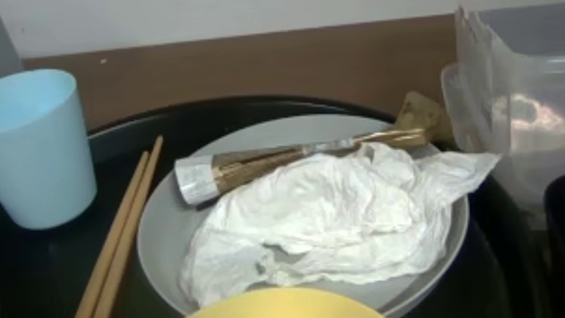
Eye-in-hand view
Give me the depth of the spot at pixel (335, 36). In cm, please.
roughly 60.0 cm
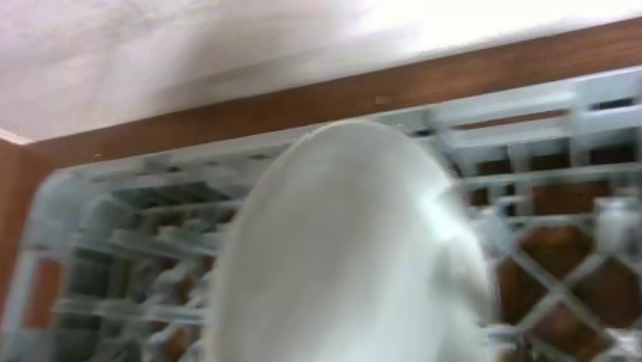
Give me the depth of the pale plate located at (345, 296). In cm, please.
roughly 20.4 cm
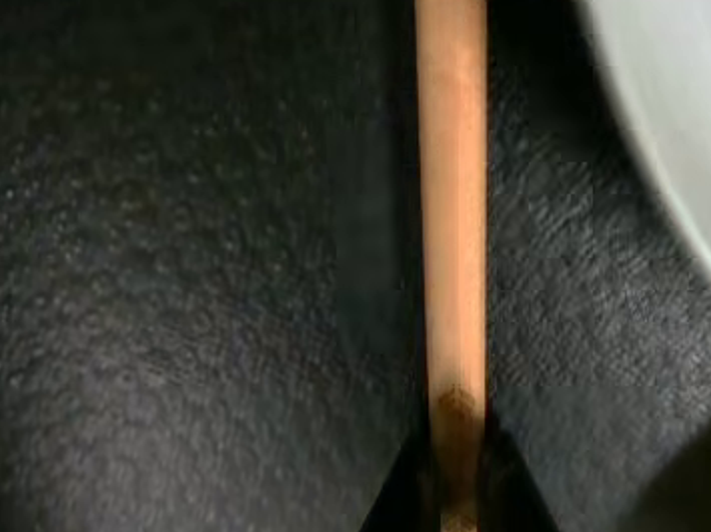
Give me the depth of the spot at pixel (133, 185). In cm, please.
roughly 8.7 cm
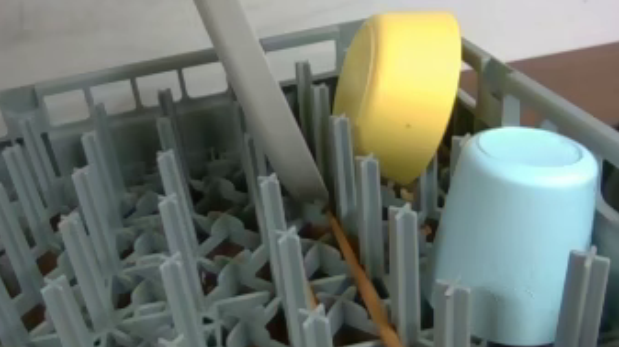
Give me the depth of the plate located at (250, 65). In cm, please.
roughly 31.8 cm
